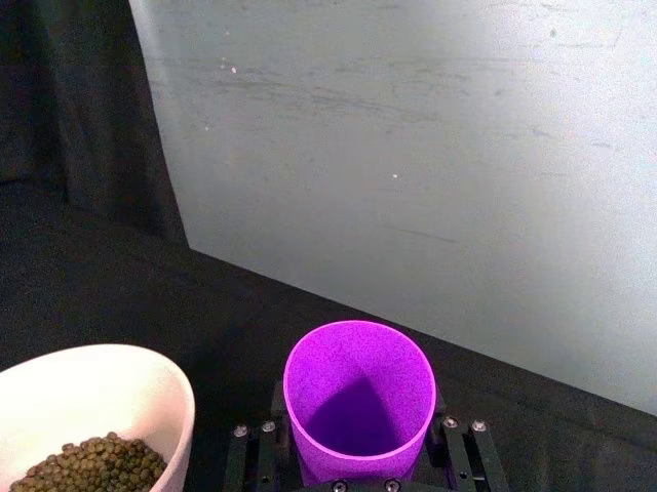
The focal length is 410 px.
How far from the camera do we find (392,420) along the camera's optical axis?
0.535 ft

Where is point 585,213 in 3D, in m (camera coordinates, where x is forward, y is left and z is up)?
(0.530, -0.341, 0.043)

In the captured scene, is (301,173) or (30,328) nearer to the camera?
(30,328)

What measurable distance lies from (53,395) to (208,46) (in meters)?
0.668

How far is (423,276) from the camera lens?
69.7 centimetres

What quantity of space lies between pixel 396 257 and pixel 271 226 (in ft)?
0.892

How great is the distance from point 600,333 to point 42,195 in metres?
0.920

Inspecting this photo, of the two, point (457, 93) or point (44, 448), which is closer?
point (44, 448)

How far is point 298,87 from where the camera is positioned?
668mm

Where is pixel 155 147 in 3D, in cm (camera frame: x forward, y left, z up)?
(78.6, 33.6, 19.5)

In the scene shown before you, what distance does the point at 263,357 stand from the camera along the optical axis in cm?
34.8

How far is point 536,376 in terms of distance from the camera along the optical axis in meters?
0.326

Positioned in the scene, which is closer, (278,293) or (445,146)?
(278,293)

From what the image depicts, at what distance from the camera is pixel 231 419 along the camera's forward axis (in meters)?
0.298

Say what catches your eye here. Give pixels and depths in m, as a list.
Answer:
- cream-white bowl [99, 395]: 0.248 m
- purple cup [360, 399]: 0.167 m

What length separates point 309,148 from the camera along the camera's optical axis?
27.77 inches

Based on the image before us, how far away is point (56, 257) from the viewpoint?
487 mm

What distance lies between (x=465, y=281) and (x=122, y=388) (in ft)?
1.783
